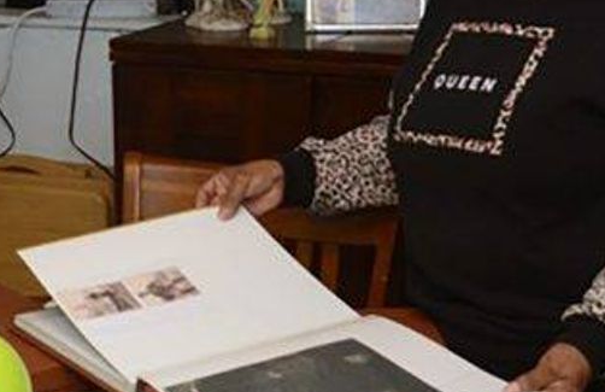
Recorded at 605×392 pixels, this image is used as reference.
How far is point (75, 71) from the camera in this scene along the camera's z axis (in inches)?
101

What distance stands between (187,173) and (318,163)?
18 centimetres

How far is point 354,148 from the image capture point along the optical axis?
5.40 ft

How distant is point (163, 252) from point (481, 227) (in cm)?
36

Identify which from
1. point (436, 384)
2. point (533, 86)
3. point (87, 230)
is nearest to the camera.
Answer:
point (436, 384)

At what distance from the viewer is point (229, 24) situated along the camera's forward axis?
2.56 m

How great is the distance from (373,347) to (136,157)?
22.9 inches

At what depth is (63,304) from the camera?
1.23 meters

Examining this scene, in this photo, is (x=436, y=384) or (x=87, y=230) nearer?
(x=436, y=384)

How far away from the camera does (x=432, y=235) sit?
1506 mm

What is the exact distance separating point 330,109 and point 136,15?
50cm

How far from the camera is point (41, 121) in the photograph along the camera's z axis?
260 centimetres

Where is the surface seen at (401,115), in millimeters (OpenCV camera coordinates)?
(115, -94, 1526)

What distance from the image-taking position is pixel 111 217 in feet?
7.73

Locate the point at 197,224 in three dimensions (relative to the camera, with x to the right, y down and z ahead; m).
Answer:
(-0.11, 0.03, 1.41)

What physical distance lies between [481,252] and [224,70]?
1.05m

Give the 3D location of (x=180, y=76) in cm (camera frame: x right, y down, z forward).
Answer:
(-23, -22, 243)

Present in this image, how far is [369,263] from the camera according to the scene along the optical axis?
7.61 ft

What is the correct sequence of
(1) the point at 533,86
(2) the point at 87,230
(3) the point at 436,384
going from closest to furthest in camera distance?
(3) the point at 436,384, (1) the point at 533,86, (2) the point at 87,230

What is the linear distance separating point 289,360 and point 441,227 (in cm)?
37

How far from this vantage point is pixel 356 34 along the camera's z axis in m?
2.53

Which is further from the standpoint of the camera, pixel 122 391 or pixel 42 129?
pixel 42 129

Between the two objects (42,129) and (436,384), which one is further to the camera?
(42,129)
